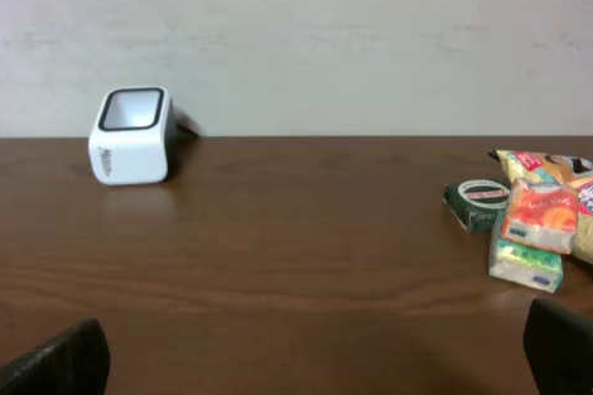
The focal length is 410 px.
Ignoring left-right and up-down, how far ahead of the fingers along the tool axis is the packet seen at (524,264)? I need it in centimetres. Just the number.
Answer: 20.8
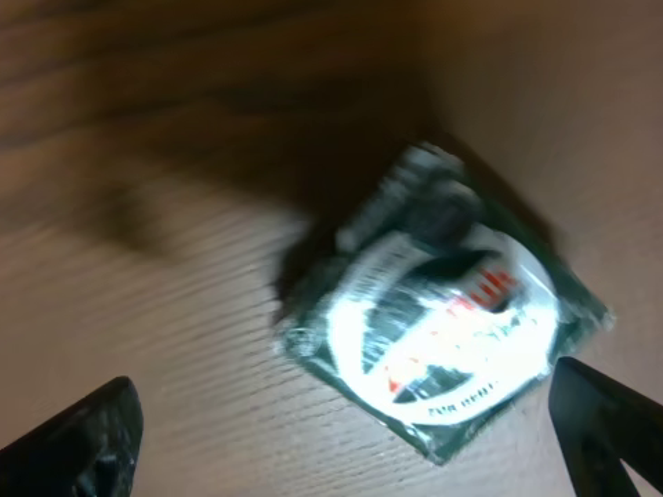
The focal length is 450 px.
Ignoring left-right and up-down, how far ahead of the fingers along the tool axis is the small green packet seen at (438,315)? I need it in centimetres. Just the number.
Answer: 2.1
